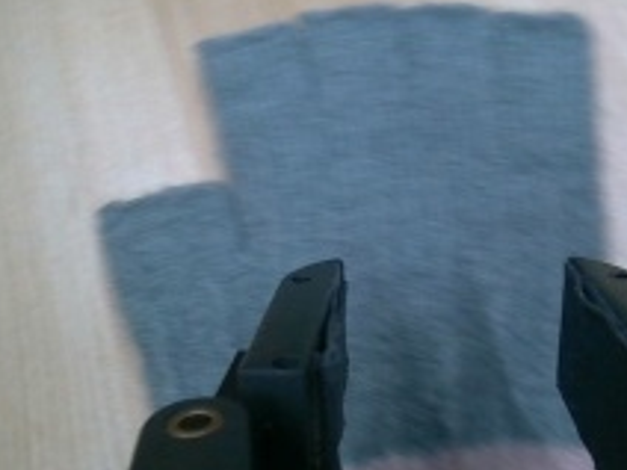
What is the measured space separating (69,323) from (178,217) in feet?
0.11

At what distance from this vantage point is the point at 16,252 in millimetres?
155

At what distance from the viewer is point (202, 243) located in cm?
14.4

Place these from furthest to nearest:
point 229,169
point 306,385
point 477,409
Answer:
point 229,169, point 477,409, point 306,385

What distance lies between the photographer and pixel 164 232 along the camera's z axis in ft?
0.49

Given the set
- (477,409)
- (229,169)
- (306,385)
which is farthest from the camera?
(229,169)

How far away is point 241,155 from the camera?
152 millimetres

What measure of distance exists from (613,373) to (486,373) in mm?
55

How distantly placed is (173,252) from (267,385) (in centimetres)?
7.9

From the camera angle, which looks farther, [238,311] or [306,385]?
[238,311]

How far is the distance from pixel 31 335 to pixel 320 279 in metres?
0.08

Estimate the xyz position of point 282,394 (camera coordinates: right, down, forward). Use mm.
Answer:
(-3, 18, 71)

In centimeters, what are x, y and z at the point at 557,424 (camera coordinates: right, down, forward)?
(4.9, 3.8, 12.2)

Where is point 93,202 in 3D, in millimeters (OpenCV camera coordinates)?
(-50, -7, 157)

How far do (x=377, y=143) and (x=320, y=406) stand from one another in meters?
0.08

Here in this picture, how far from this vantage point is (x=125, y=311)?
145 mm

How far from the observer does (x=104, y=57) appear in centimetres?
17.0

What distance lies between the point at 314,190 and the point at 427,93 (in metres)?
0.04

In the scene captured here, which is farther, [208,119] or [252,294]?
[208,119]

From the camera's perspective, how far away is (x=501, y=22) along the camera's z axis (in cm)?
15.4

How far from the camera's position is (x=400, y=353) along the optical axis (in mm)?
131

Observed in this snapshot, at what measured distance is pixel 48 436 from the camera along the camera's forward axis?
0.460 ft

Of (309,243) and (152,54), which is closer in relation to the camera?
(309,243)
